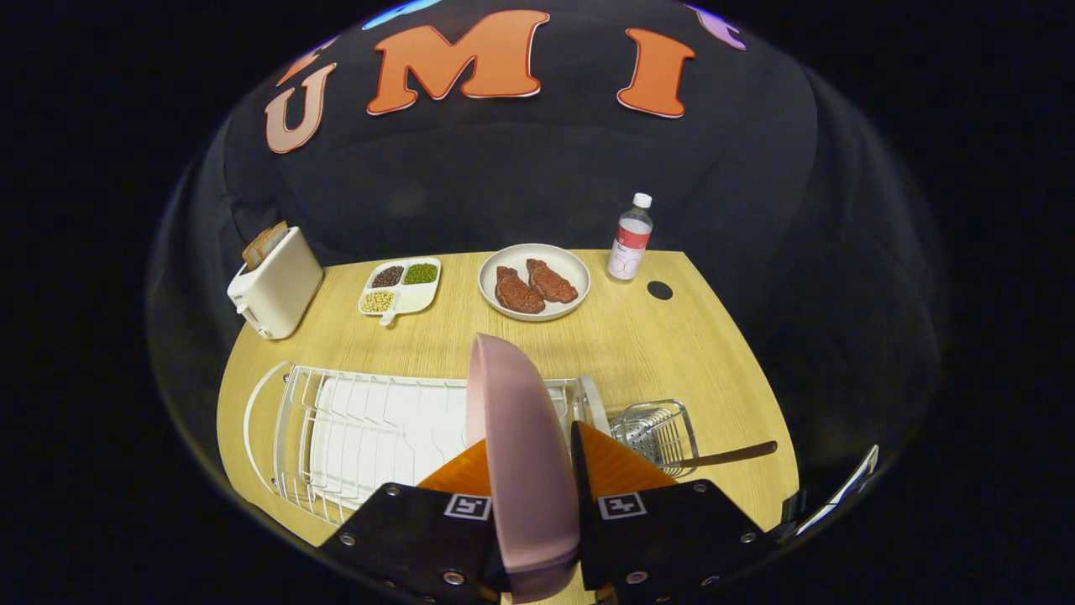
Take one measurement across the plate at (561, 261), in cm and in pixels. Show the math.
Actual size ~ 18.7 cm
Opposite edges: (479, 282), (589, 282)
Size in pixels = 589 - 479 = 110 px
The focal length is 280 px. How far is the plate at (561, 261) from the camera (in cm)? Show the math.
Distance from the camera = focal length * actual size / size in pixels = 280 * 18.7 / 110 = 47.6 cm
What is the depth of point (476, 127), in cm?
37.5
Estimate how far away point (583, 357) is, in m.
0.369
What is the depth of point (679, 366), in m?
0.360
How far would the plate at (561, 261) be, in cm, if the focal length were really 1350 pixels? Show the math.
Distance from the camera = focal length * actual size / size in pixels = 1350 * 18.7 / 110 = 229.5 cm
